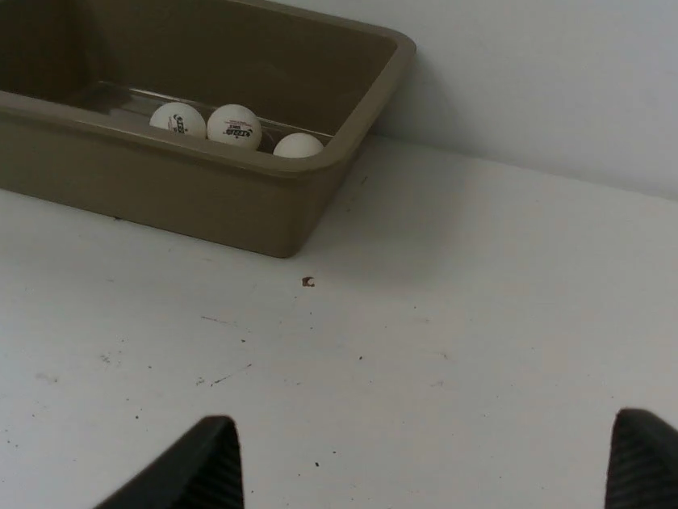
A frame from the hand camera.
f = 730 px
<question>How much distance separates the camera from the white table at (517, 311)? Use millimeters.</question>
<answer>459 mm</answer>
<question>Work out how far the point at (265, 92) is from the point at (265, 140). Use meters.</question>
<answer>0.045 m</answer>
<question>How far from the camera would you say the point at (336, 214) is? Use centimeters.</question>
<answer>53.0 cm</answer>
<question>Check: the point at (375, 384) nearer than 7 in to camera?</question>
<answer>no</answer>
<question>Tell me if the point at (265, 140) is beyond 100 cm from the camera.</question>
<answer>no</answer>
